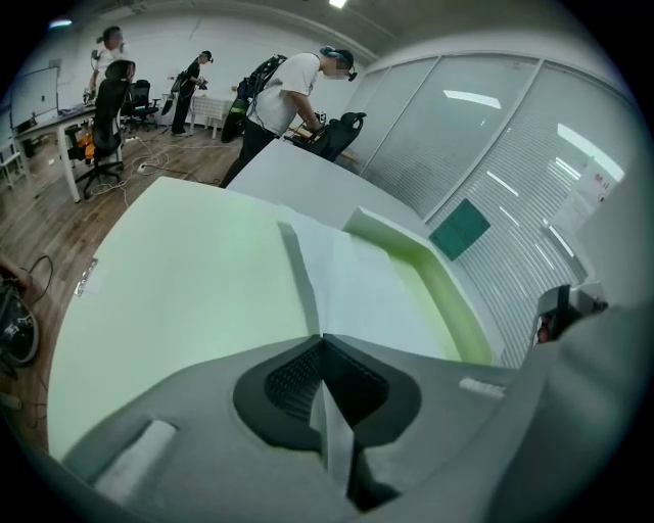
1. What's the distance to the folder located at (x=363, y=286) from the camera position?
Roughly 19.8 centimetres from the viewpoint.
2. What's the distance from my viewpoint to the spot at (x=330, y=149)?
The camera is 116.7 centimetres from the spot at (x=330, y=149).
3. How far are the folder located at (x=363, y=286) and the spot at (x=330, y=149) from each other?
Around 139.5 centimetres, point to point.
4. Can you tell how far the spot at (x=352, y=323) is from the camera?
The depth is 15.8 centimetres.
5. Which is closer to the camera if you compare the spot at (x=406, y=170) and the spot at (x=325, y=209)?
It's the spot at (x=325, y=209).
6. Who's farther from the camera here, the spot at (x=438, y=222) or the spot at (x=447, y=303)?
I'd go with the spot at (x=438, y=222).
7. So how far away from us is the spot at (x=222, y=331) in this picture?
Roughly 10.3 centimetres from the viewpoint.
